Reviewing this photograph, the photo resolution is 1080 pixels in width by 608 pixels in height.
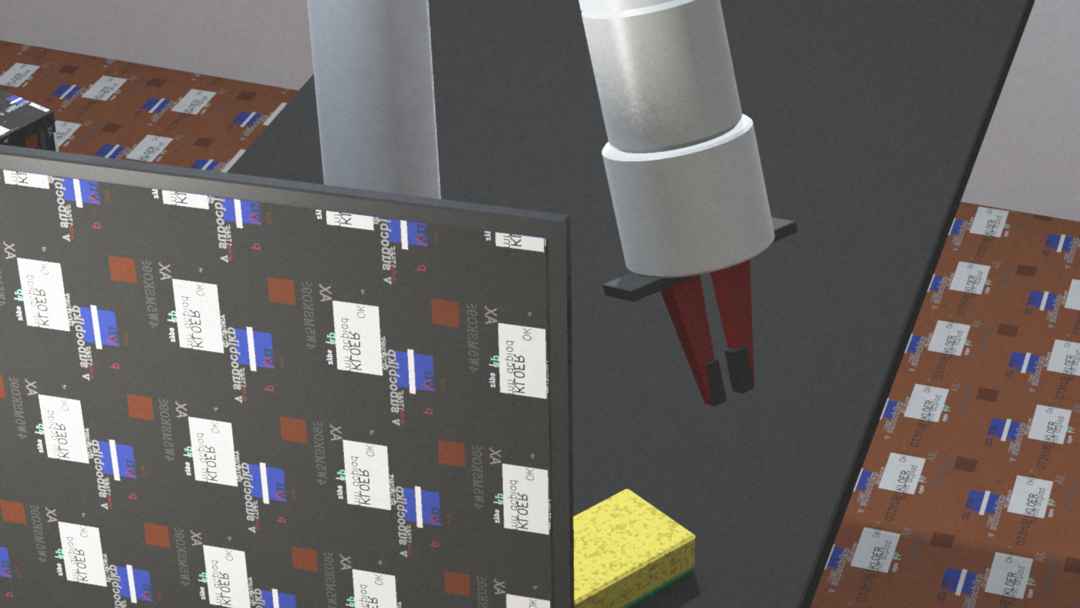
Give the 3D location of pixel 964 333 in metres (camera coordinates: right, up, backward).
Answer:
(0.622, -0.043, -3.550)

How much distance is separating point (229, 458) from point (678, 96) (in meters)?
0.28

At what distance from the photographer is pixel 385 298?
1.10 metres

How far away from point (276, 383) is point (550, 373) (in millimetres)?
137

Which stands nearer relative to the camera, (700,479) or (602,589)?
(602,589)

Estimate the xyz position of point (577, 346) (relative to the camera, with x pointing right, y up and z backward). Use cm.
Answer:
(2.9, -3.2, -184.7)

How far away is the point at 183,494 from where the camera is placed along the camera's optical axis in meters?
1.20

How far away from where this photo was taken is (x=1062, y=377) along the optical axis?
11.323ft

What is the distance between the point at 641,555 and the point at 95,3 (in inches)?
114.83

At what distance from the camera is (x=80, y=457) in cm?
120.8

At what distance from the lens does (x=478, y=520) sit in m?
1.16

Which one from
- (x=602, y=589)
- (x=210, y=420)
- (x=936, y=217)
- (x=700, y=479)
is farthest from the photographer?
(x=936, y=217)

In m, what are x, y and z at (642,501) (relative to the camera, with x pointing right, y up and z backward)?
(0.069, -0.133, -1.628)

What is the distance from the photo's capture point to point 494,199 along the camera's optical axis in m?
2.03

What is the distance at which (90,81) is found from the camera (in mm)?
4262

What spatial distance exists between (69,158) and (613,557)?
583 mm

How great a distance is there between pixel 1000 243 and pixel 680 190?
2.71 m

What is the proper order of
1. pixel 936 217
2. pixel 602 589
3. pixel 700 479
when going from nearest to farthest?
pixel 602 589
pixel 700 479
pixel 936 217

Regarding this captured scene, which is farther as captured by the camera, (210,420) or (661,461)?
(661,461)

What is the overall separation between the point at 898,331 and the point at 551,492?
76.8 centimetres

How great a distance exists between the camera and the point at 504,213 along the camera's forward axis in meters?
1.07

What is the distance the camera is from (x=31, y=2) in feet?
14.21
